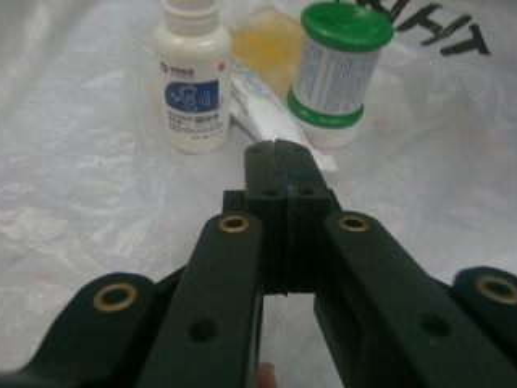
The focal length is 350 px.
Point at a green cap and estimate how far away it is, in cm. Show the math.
Location: (351, 28)
Endpoints: (302, 27), (391, 27)
Span in pixels = 391 - 302 = 89 px
Physical span ≈ 3.9 cm
Distance = focal length × physical span / span in pixels = 350 × 3.9 / 89 = 15.3 cm
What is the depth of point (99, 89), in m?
0.186
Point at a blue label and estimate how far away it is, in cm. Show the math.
Location: (189, 97)
Endpoints: (165, 97), (217, 97)
Span in pixels = 217 - 165 = 52 px
Physical span ≈ 2.2 cm
Distance = focal length × physical span / span in pixels = 350 × 2.2 / 52 = 14.8 cm
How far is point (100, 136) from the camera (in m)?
0.164
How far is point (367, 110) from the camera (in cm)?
19.9
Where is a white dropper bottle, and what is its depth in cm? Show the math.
Location: (191, 39)
Endpoints: (159, 76), (230, 76)
Span in pixels = 230 - 159 = 71 px
Physical span ≈ 3.0 cm
Distance = focal length × physical span / span in pixels = 350 × 3.0 / 71 = 14.8 cm
